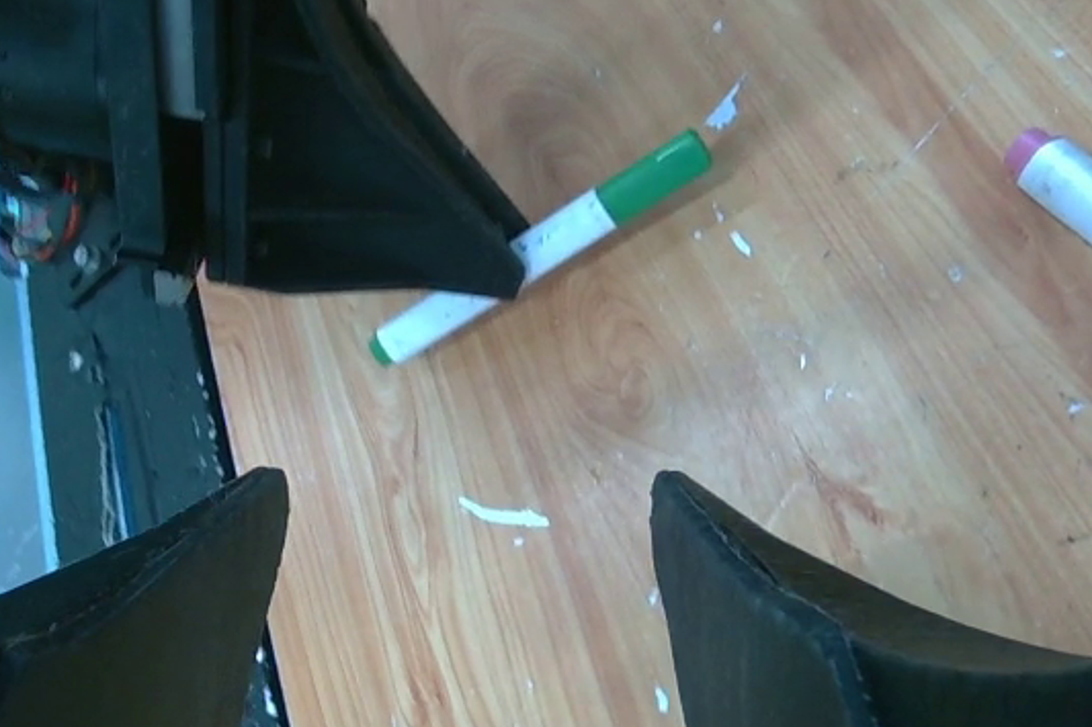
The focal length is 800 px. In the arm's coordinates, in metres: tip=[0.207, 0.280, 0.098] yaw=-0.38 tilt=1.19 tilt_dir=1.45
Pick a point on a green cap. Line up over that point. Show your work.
Green cap: pixel (681, 158)
Spot straight below the gripper: (645, 524)
Gap right in the picture ≈ 0.025 m
Gap up in the picture ≈ 0.092 m
Picture right, in the arm's axes = (cos(yaw), sin(yaw)) = (cos(-0.38), sin(-0.38)) = (0.929, -0.371)
Picture up, in the arm's axes = (-sin(yaw), cos(yaw)) = (0.371, 0.929)
Move = gap right × picture right + gap up × picture up = 0.025 × (0.929, -0.371) + 0.092 × (0.371, 0.929) = (0.057, 0.076) m
Goal = tip + move = (0.207, 0.280) + (0.057, 0.076) = (0.264, 0.356) m
Length of the move = √(0.057² + 0.076²) = 0.095 m
Lined up already (within 0.02 m)? 0.095 ≥ 0.02, so no
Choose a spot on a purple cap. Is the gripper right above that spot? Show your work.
Purple cap: pixel (1031, 138)
Spot straight below the gripper: (645, 524)
Gap right in the picture ≈ 0.101 m
Gap up in the picture ≈ 0.080 m
Picture right, in the arm's axes = (cos(yaw), sin(yaw)) = (cos(-0.38), sin(-0.38)) = (0.929, -0.371)
Picture up, in the arm's axes = (-sin(yaw), cos(yaw)) = (0.371, 0.929)
Move = gap right × picture right + gap up × picture up = 0.101 × (0.929, -0.371) + 0.080 × (0.371, 0.929) = (0.124, 0.037) m
Goal = tip + move = (0.207, 0.280) + (0.124, 0.037) = (0.331, 0.317) m
Length of the move = √(0.124² + 0.037²) = 0.129 m
Lined up (within 0.02 m)? 0.129 ≥ 0.02, so no
